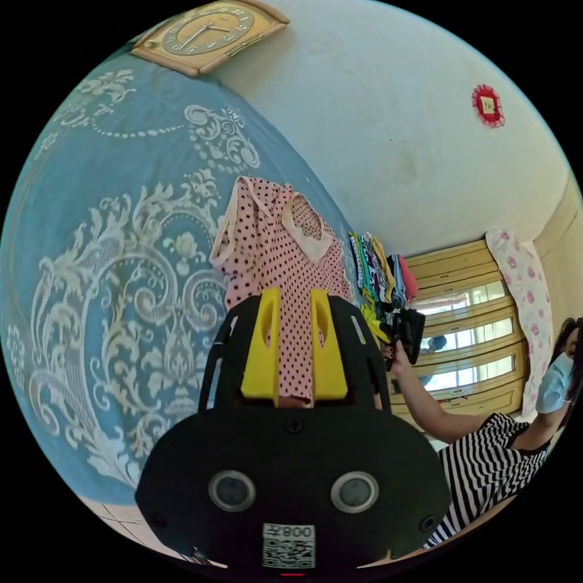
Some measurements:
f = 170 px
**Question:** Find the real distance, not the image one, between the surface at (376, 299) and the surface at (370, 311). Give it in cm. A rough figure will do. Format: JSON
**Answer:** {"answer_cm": 15}

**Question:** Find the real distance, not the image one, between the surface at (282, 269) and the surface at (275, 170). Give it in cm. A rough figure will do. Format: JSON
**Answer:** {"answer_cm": 31}

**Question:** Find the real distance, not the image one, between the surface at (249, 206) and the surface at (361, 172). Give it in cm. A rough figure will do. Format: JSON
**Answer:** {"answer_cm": 72}

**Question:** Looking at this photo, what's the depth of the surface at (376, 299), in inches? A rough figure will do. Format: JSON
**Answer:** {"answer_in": 40}

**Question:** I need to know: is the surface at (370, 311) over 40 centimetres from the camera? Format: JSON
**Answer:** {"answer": true}

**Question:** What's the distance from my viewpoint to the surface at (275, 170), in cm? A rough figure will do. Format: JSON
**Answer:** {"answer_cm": 40}

